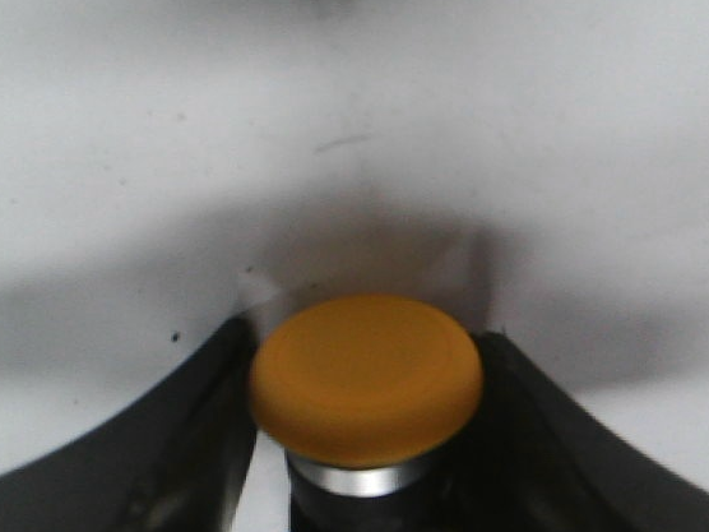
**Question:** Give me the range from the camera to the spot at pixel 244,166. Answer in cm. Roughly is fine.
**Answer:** Looks like 10 cm.

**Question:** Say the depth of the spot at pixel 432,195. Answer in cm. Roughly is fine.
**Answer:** Around 11 cm.

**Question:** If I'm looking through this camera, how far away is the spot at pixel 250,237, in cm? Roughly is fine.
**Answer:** I'd estimate 11 cm.

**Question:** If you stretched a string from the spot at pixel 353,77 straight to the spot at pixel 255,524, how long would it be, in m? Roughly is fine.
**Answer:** Roughly 0.10 m.

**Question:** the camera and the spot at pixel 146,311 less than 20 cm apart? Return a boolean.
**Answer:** true

